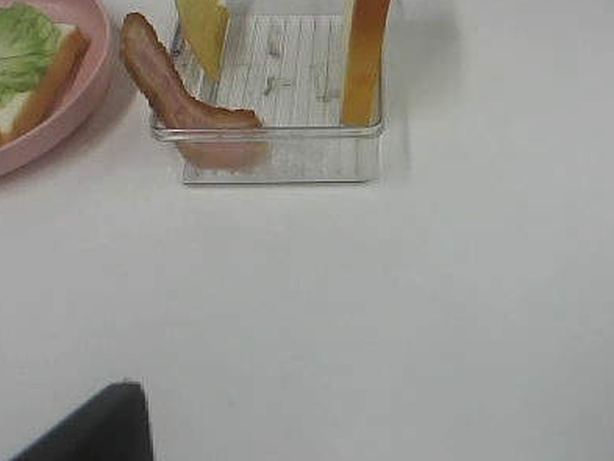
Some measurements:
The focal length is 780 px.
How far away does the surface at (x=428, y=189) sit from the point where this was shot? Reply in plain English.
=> Looks like 46.6 centimeters.
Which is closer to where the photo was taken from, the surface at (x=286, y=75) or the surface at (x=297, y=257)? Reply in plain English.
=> The surface at (x=297, y=257) is closest.
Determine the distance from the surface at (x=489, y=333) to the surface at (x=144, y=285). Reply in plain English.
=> Close to 18.9 centimeters.
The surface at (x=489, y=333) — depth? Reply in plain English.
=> The camera is 39.8 centimeters from the surface at (x=489, y=333).
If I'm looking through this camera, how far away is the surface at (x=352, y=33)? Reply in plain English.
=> 44.5 centimeters, roughly.
